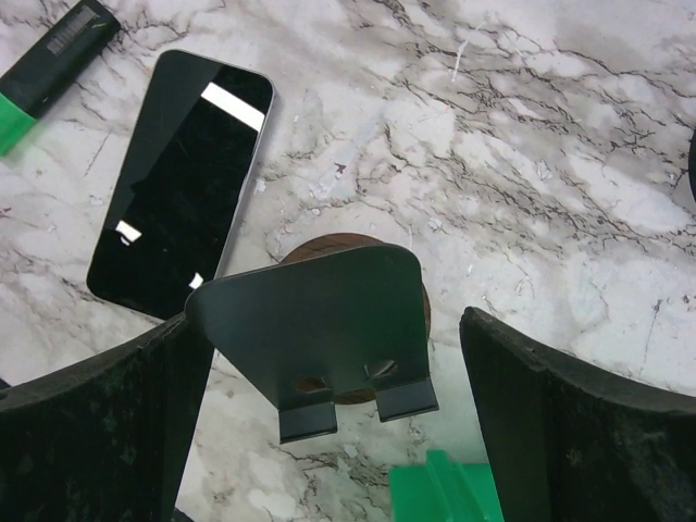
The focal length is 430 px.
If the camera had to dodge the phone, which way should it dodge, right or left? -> right
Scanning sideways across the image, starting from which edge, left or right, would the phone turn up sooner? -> left
